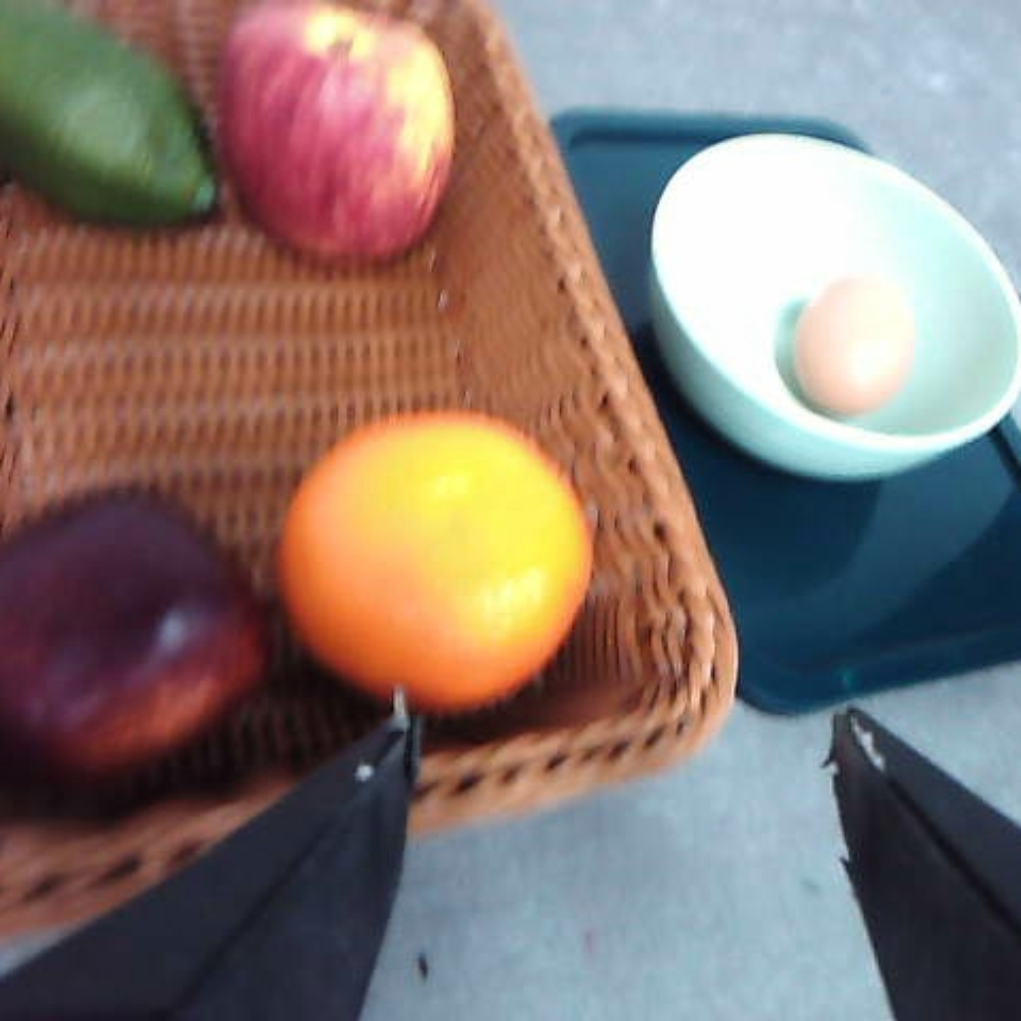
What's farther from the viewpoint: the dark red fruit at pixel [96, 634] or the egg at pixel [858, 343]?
The egg, I'd say.

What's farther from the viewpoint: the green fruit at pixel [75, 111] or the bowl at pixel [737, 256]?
The bowl, I'd say.

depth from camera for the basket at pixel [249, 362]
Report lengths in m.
Around 0.30 m.

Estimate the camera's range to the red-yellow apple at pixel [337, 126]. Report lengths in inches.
Maybe 11 in.

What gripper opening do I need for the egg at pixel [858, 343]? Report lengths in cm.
I'd put it at 4 cm.

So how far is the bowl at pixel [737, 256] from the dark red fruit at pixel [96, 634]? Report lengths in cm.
They're about 27 cm apart.

